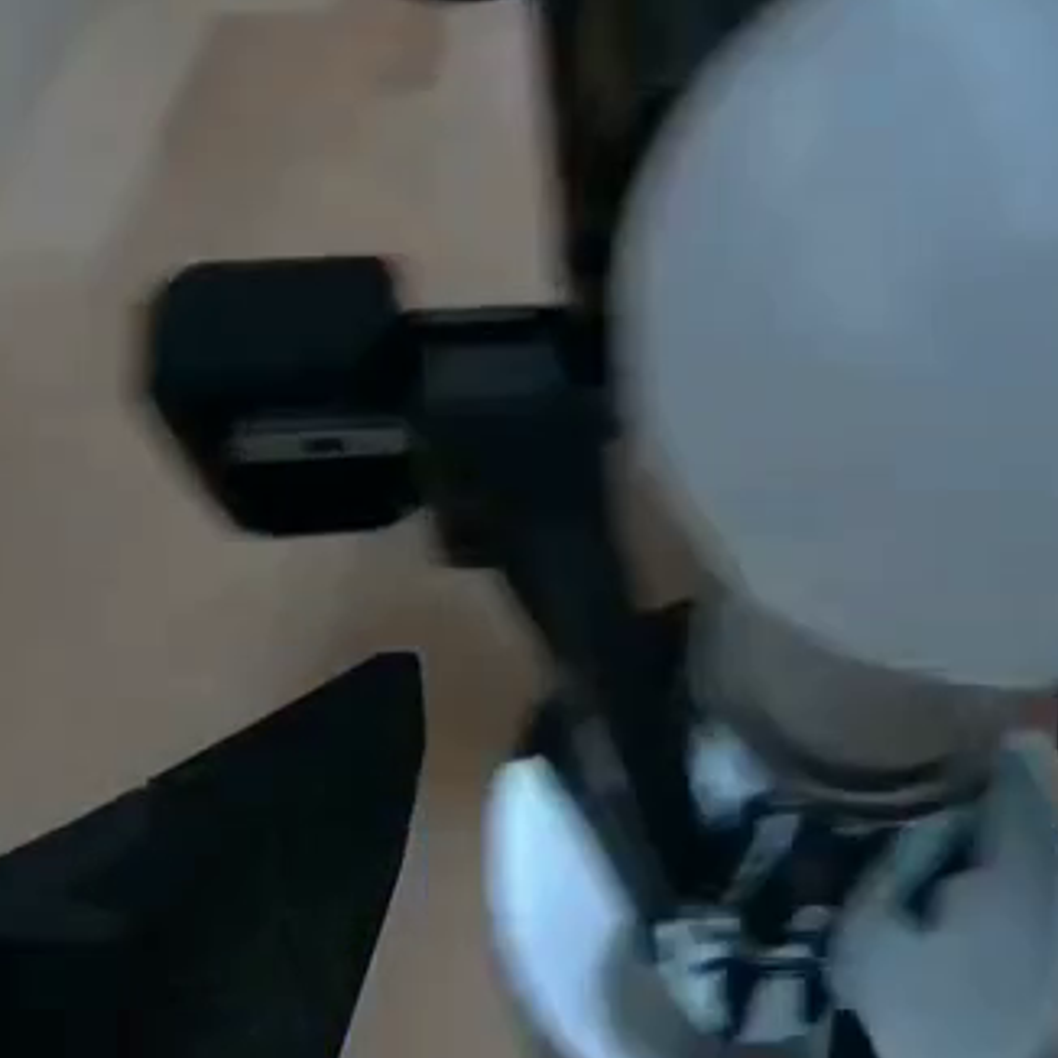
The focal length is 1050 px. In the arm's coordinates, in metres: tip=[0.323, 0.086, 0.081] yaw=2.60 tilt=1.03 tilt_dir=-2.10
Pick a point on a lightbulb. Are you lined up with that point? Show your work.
Lightbulb: pixel (1014, 270)
Spot straight below the gripper: (719, 841)
Error right in the image ~ 0.017 m
Error up in the image ~ 0.005 m
Image right, in the arm's axes = (cos(yaw), sin(yaw)) = (cos(2.60), sin(2.60)) = (-0.857, 0.516)
Image up, in the arm's axes = (-sin(yaw), cos(yaw)) = (-0.516, -0.857)
Move = error right * image right + error up * image up = 0.017 * (-0.857, 0.516) + 0.005 * (-0.516, -0.857) = (-0.017, 0.004) m
New position = tip + move = (0.323, 0.086) + (-0.017, 0.004) = (0.306, 0.090) m
Length of the move = sqrt((-0.017)**2 + 0.004**2) = 0.017 m
Lined up (within 0.02 m)? 0.017 < 0.02, so yes
